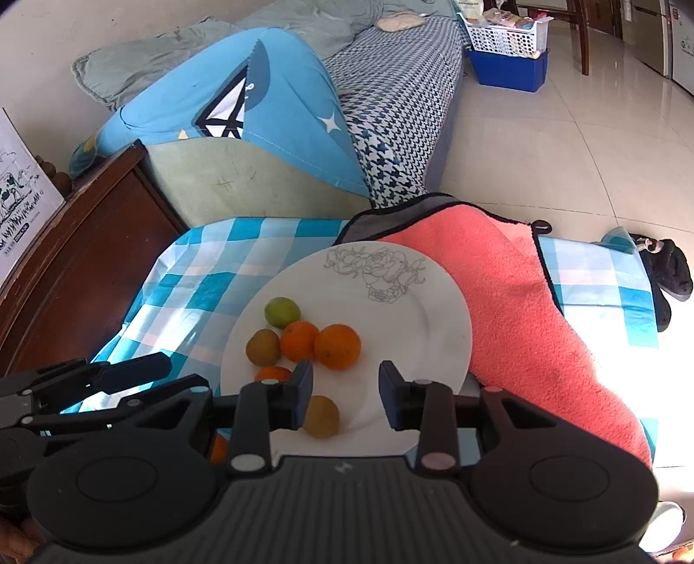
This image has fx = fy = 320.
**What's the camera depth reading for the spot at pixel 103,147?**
approximately 39.9 cm

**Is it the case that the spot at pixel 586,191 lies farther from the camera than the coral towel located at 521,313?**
yes

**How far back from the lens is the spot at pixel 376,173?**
approximately 41.7 cm

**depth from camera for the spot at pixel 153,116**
approximately 32.2 cm

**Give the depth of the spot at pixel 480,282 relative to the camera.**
approximately 22.0 cm

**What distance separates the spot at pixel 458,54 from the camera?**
approximately 106.6 cm

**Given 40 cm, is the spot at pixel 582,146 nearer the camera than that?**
no

